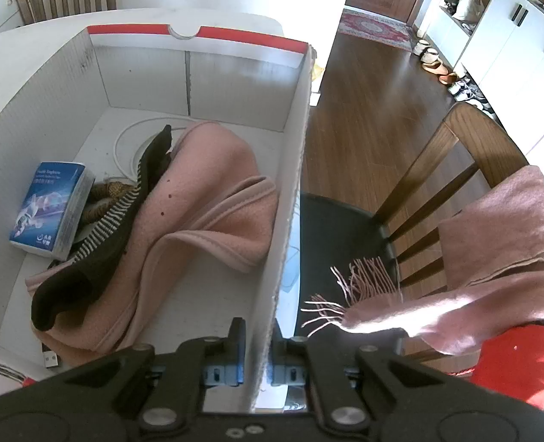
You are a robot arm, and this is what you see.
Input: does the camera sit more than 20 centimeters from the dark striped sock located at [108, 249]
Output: nope
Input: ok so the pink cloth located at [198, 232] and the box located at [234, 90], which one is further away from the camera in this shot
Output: the box
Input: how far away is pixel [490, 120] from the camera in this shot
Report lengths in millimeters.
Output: around 387 millimeters
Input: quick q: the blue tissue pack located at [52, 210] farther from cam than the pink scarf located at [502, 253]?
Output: nope
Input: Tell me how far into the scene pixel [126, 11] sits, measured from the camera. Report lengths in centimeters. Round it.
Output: around 44 centimeters
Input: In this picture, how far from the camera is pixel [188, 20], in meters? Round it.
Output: around 0.44 meters
